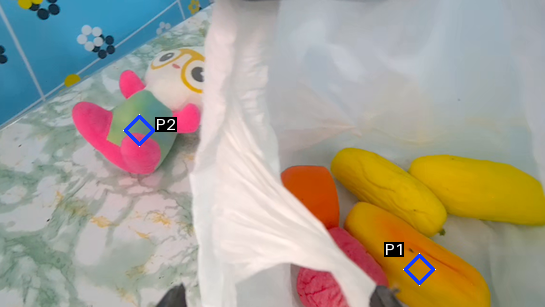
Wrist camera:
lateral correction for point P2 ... Left: 15.4 centimetres
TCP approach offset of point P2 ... 26.5 centimetres
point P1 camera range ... 25.8 centimetres
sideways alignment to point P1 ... Right: 11.8 centimetres
